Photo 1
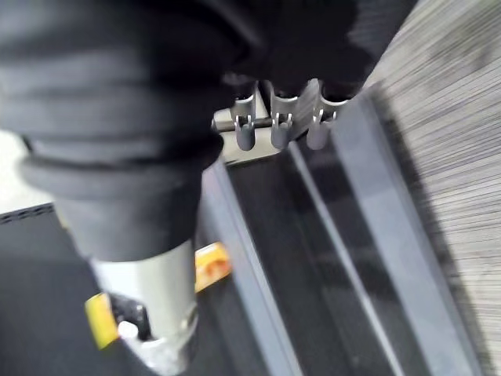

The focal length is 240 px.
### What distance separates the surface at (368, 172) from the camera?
56.5 cm

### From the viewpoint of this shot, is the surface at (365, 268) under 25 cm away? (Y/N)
N

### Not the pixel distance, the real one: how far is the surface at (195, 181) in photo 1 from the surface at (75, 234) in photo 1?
3.6 cm

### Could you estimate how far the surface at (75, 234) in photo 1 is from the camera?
6.3 cm

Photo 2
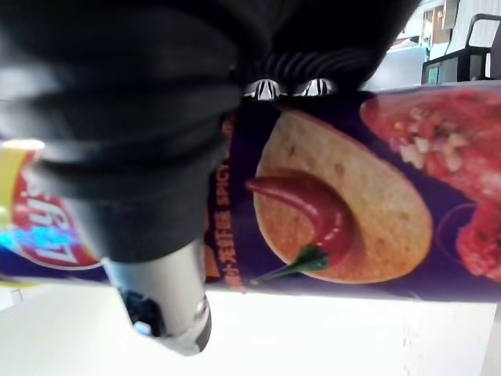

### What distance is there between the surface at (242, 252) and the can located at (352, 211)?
3.8 cm

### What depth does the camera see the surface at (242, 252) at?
8.0 cm

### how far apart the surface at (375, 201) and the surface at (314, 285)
3.4 cm

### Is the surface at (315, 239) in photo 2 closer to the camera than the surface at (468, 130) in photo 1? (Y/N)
Y

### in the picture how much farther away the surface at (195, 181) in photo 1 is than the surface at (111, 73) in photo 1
2.1 cm

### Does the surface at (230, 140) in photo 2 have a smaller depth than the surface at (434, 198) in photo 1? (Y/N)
Y

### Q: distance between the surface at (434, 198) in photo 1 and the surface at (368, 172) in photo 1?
17.2 cm

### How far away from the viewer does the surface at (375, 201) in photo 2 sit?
7.3 cm

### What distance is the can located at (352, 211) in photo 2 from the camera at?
7.4 cm

